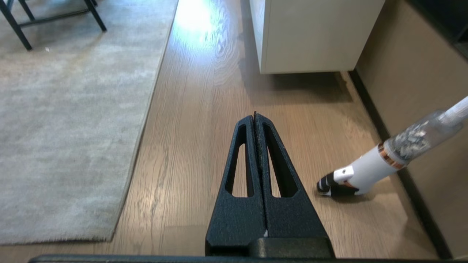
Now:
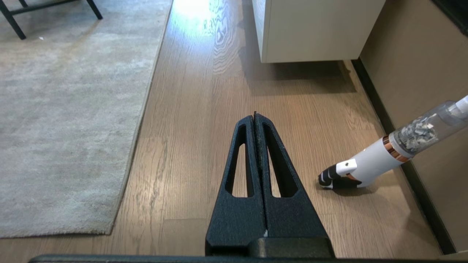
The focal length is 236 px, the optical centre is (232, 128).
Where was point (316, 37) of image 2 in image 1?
[313, 49]
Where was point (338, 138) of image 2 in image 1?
[335, 147]
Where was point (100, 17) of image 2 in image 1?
[104, 30]
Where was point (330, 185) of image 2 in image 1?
[328, 193]
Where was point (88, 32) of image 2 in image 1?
[92, 44]
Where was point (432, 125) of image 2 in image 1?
[424, 133]
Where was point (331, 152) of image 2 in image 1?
[329, 160]
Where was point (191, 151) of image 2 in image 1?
[192, 159]
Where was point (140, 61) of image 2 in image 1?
[143, 72]
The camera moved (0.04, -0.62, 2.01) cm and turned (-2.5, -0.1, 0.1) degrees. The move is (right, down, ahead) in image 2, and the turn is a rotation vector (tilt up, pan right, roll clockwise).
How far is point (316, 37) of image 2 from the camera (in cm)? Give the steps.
Same point in image 1: (313, 49)
Lens distortion: small
Corrected for the turn = (313, 49) rotated by (2.5, 0.1, -0.1) degrees = (315, 37)
Parallax in x = 315 - 316 = -1 px, too small to triangulate
Depth ≈ 83.5 cm
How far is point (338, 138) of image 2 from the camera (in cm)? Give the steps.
Same point in image 1: (335, 147)
Lens distortion: small
Corrected for the turn = (335, 147) rotated by (2.5, 0.1, -0.1) degrees = (335, 136)
Parallax in x = 335 - 338 = -3 px, too small to triangulate
Depth ≈ 84.6 cm
